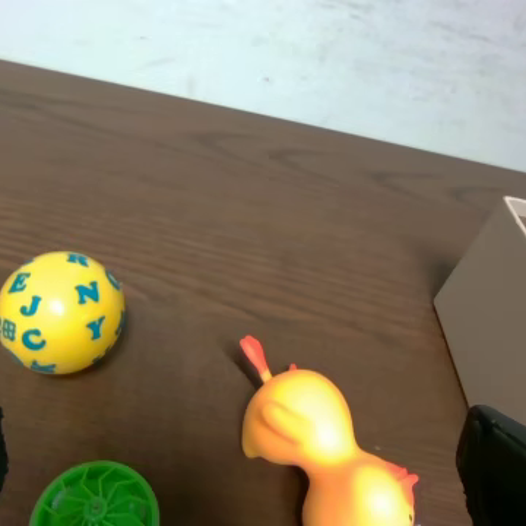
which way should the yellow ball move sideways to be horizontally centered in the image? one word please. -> right
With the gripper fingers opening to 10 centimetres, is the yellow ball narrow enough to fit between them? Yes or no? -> yes
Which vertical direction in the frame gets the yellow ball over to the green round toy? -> down
